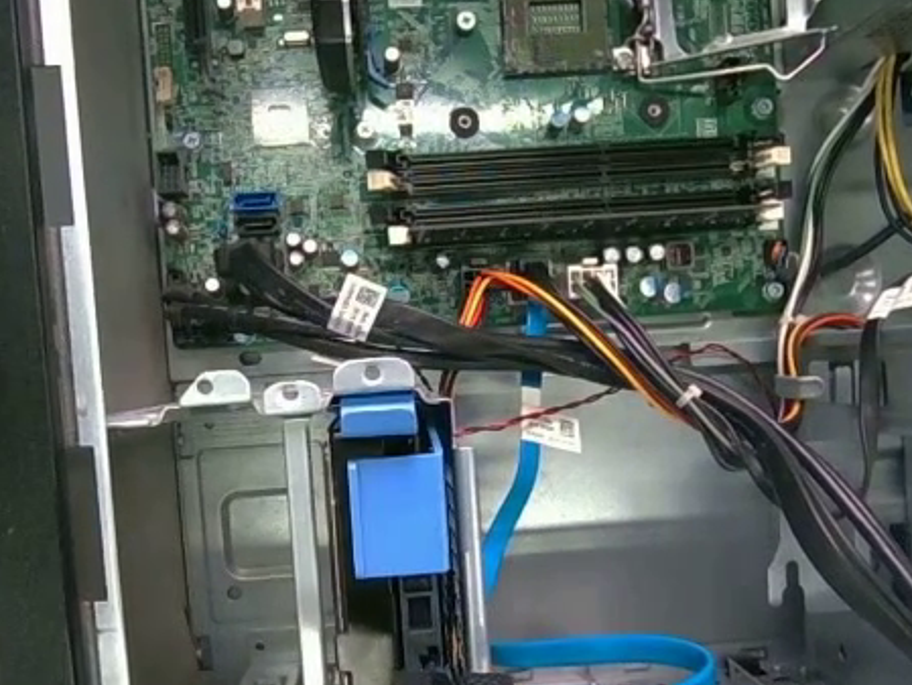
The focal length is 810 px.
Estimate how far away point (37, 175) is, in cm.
15.9
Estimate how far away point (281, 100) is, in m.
0.312
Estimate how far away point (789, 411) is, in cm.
30.2
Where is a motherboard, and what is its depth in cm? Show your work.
Location: (403, 96)
Edge pixels: (153, 109), (776, 109)
Apparent size = 776 − 153 = 623 px
Real size ≈ 24.5 cm
Depth = focal length × real size / apparent size = 810 × 24.5 / 623 = 31.9 cm
